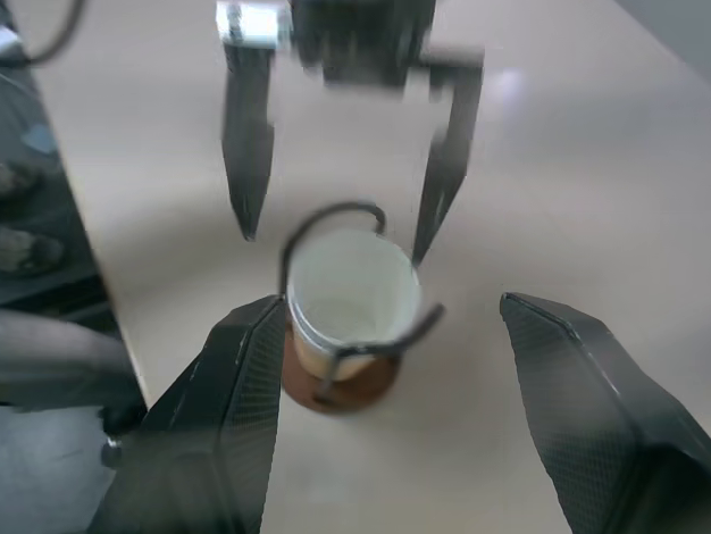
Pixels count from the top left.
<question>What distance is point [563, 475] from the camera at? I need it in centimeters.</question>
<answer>It's 7.4 cm away.</answer>
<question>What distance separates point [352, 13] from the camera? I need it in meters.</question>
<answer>It's 0.152 m away.</answer>
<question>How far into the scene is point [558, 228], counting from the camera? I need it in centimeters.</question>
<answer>The camera is 43.8 cm from point [558, 228].</answer>
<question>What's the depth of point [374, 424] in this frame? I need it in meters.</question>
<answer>It's roughly 0.311 m from the lens.</answer>
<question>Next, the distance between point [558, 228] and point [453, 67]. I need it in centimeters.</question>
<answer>It's about 31.6 cm.</answer>
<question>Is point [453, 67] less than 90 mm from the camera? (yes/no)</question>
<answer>No</answer>
